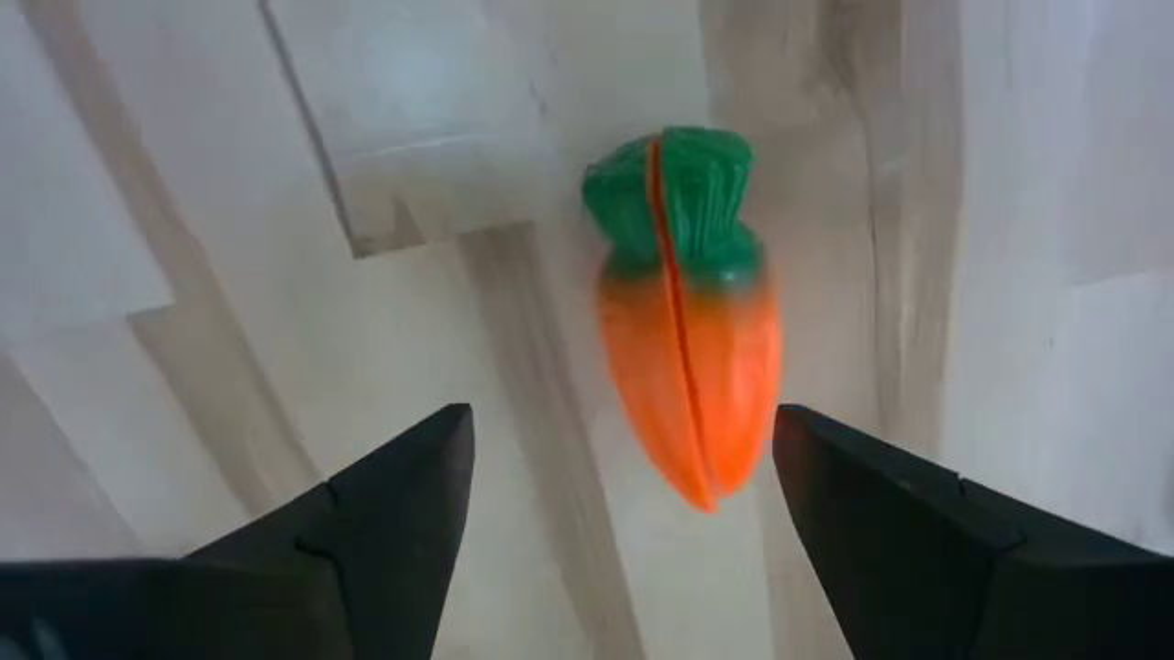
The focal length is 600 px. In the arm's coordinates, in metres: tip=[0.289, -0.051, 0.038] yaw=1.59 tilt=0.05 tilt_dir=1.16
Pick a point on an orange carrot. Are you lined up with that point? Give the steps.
Orange carrot: pixel (688, 340)
Going straight down, the gripper lands at: (629, 379)
Gap right in the image ≈ 0.012 m
Gap up in the image ≈ 0.010 m
Image right, in the arm's axes = (cos(yaw), sin(yaw)) = (cos(1.59), sin(1.59)) = (-0.019, 1.000)
Image up, in the arm's axes = (-sin(yaw), cos(yaw)) = (-1.000, -0.019)
Move = gap right × image right + gap up × image up = 0.012 × (-0.019, 1.000) + 0.010 × (-1.000, -0.019) = (-0.010, 0.012) m
Target = tip + move = (0.289, -0.051) + (-0.010, 0.012) = (0.279, -0.039) m
Distance to move = √((-0.010)² + 0.012²) = 0.016 m
Lined up (within 0.02 m)? 0.016 < 0.02, so yes
